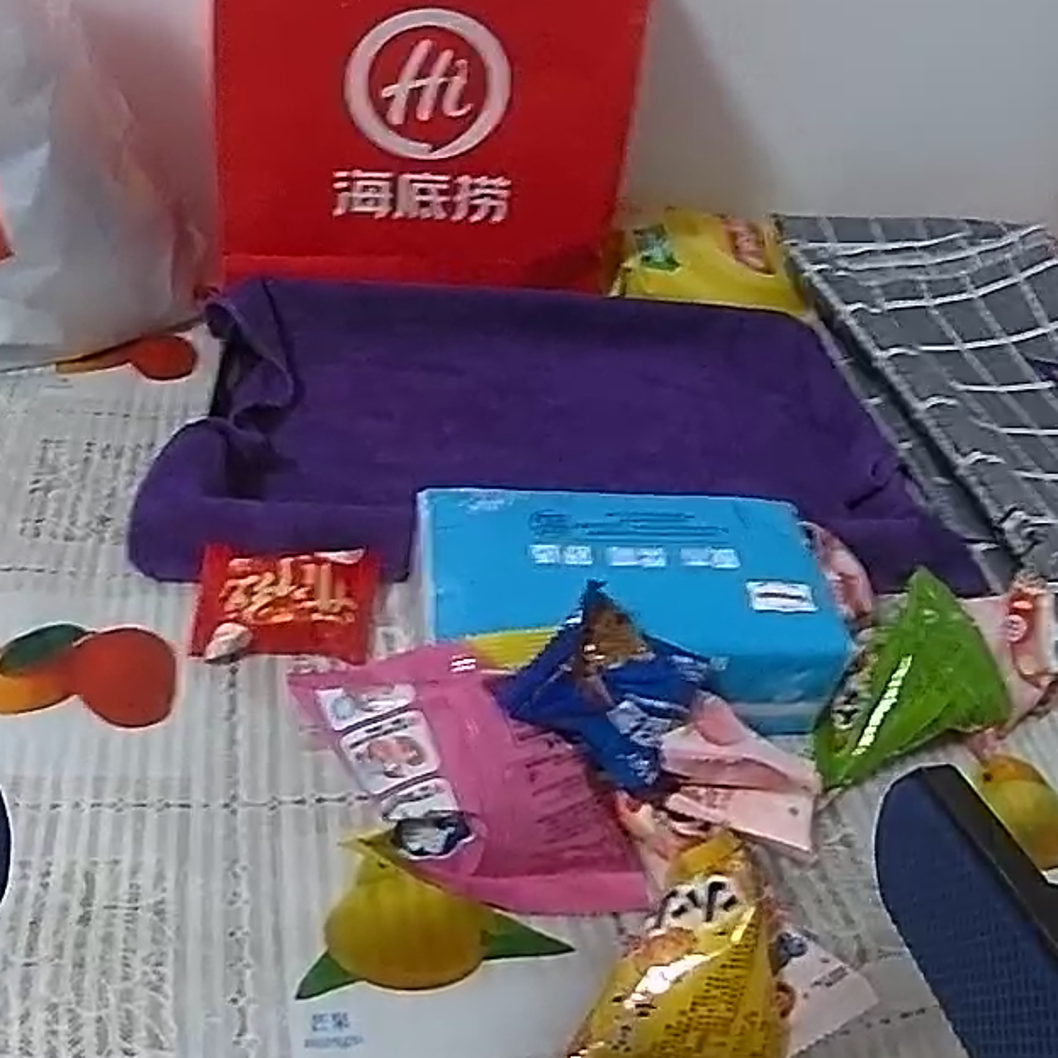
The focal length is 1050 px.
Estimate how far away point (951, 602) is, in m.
0.36
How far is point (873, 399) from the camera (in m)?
0.56
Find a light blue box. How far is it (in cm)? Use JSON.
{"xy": [627, 588], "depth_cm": 36.5}
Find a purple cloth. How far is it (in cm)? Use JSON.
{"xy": [517, 401], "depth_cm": 55.8}
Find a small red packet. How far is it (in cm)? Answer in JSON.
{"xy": [287, 605], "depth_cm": 39.6}
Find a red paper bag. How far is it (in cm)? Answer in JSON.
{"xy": [432, 61], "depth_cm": 51.4}
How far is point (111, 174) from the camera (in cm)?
51.5
